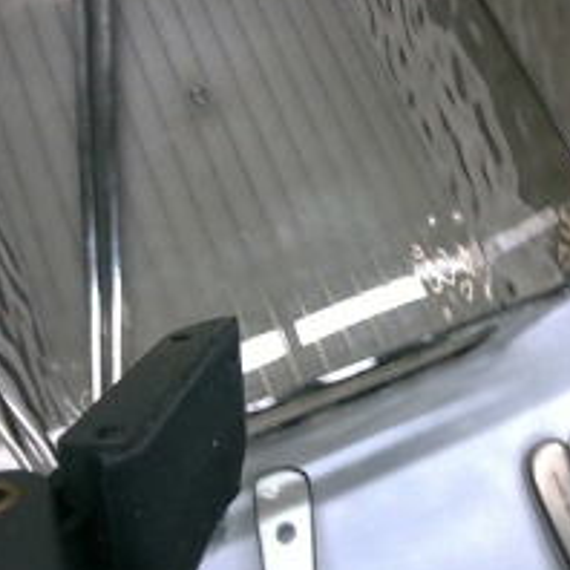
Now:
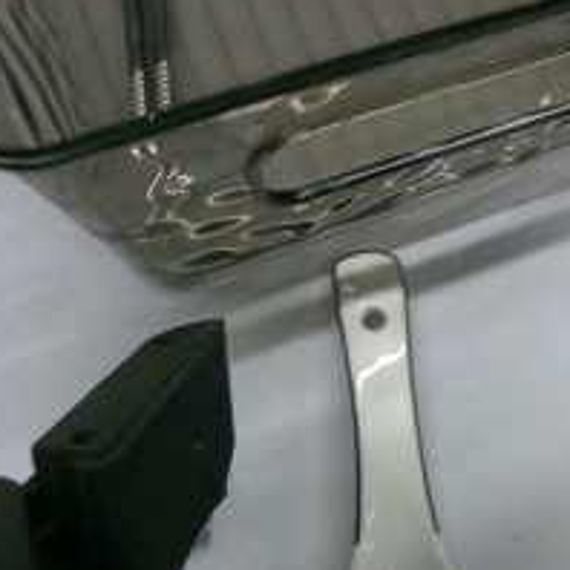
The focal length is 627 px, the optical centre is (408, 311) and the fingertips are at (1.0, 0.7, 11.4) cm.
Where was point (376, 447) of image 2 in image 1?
out of view
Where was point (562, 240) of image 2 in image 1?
[442, 448]
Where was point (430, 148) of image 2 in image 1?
[334, 375]
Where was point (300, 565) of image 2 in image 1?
out of view
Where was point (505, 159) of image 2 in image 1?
[394, 380]
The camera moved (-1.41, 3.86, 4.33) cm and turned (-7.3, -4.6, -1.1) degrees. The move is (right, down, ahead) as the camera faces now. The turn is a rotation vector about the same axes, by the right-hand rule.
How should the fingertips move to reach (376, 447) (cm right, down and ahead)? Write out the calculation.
Same point in image 1: out of view, so can't triangulate
Depth by eye ≈ 15.0 cm
Right of the camera = (x - centre x) × depth / focal length = (376 - 408) × 15.0 / 627 = -0.8 cm
Down from the camera = (y - centre y) × depth / focal length = (447 - 311) × 15.0 / 627 = 3.3 cm
From the fingertips = (right, down, depth) - fingertips = (-0.8, 3.3, 15.0) - (1.0, 0.7, 11.4) = (-1.8, 2.6, 3.6) cm
If I closed now, would that point be between the fingertips? no
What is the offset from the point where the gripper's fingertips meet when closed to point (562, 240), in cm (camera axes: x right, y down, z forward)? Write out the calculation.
Same point in image 1: (442, 448)
Lens distortion: small
Without the rotation = (442, 448) rotated by (7.3, 4.6, 1.1) degrees = (490, 368)
Parallax in y = 368 - 240 = 128 px
Pixels from centre = 368 - 311 = 57 px
Depth = (focal length × move down - pixels from centre × move ahead) / parallax = (627 × 3.86 - 57 × 4.33) / 128 = (2420.22 - 246.81) / 128 = 2173.41 / 128 = 17.0 cm
Right of the camera = (x - centre x) × depth / focal length = (562 - 408) × 17.0 / 627 = 4.2 cm
Down from the camera = (y - centre y) × depth / focal length = (240 - 311) × 17.0 / 627 = -1.9 cm
From the fingertips = (right, down, depth) - fingertips = (4.2, -1.9, 17.0) - (1.0, 0.7, 11.4) = (3.2, -2.6, 5.6) cm
If I closed now, would that point be between the fingertips? no
